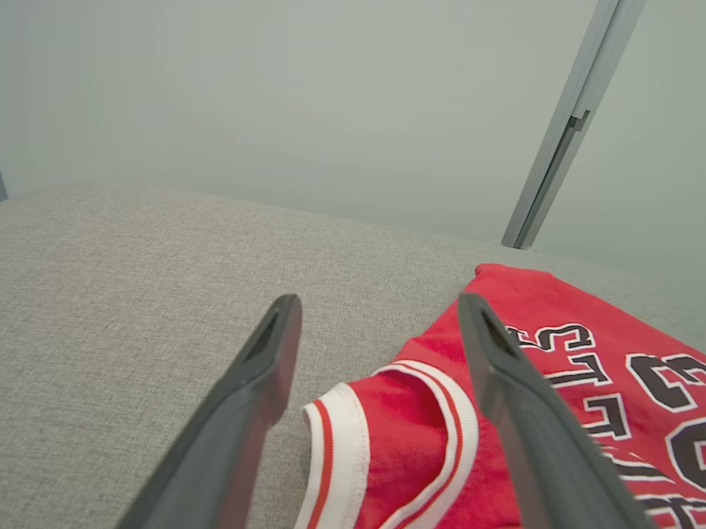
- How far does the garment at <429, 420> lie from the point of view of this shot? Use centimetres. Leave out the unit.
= 16.2
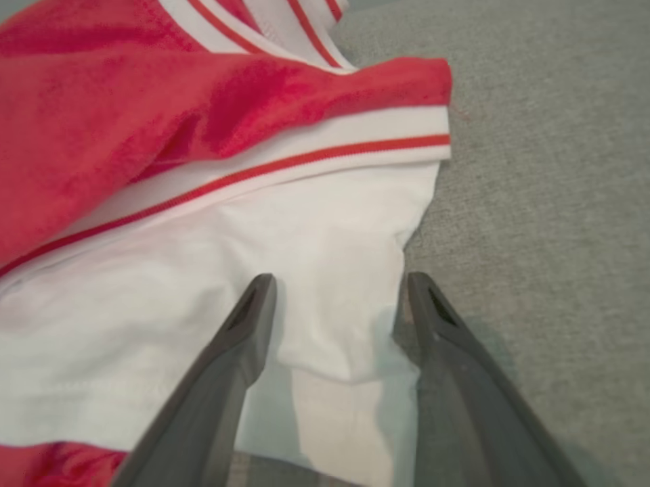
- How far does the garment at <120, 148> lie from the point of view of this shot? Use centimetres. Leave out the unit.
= 11.9
